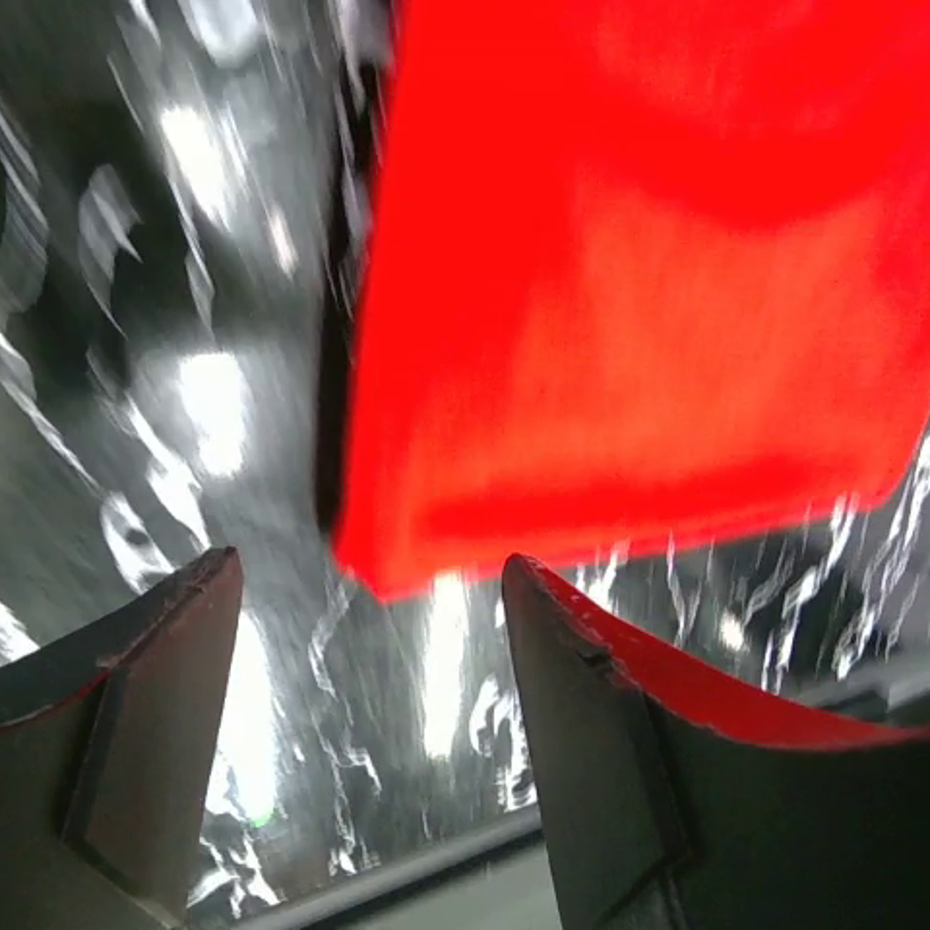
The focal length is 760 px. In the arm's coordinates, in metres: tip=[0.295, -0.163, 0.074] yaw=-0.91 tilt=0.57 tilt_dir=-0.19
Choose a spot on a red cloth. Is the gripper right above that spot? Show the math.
Red cloth: pixel (684, 231)
Spot straight below the gripper: (268, 437)
Gap right in the image ≈ 0.108 m
Gap up in the image ≈ 0.050 m
Image right, in the arm's axes = (cos(yaw), sin(yaw)) = (cos(-0.91), sin(-0.91)) = (0.614, -0.790)
Image up, in the arm's axes = (-sin(yaw), cos(yaw)) = (0.790, 0.614)
Move = gap right · image right + gap up · image up = 0.108 · (0.614, -0.790) + 0.050 · (0.790, 0.614) = (0.106, -0.055) m
Goal = tip + move = (0.295, -0.163) + (0.106, -0.055) = (0.401, -0.218) m
Length of the move = √(0.106² + (-0.055)²) = 0.119 m
Lined up (within 0.02 m)? 0.119 ≥ 0.02, so no
